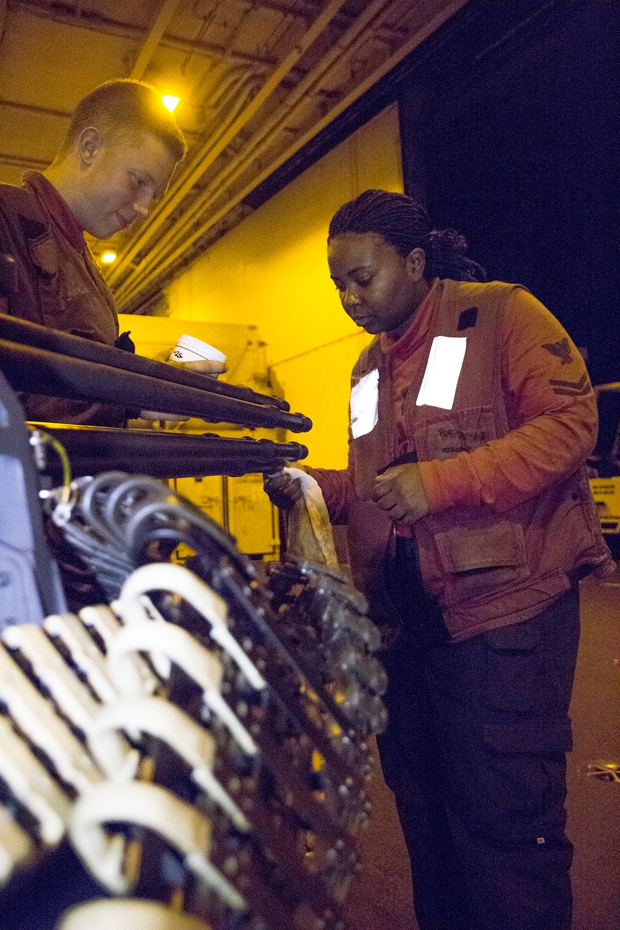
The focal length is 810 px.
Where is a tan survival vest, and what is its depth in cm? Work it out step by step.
Location: (470, 537)
Edges: (439, 286), (501, 623)
Size in pixels = √((501 - 439)² + (623 - 286)²) = 343 px
Real size ≈ 61.7 cm
Depth = focal length · real size / size in pixels = 810 · 61.7 / 343 = 145.7 cm
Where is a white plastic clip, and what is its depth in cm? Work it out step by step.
Location: (150, 816)
Edges: (72, 811), (243, 900)
Size in pixels = √((243 - 72)² + (900 - 811)²) = 193 px
Real size ≈ 14.2 cm
Depth = focal length · real size / size in pixels = 810 · 14.2 / 193 = 59.6 cm
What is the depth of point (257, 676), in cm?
69.6
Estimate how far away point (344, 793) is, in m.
0.716
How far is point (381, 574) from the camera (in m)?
1.597
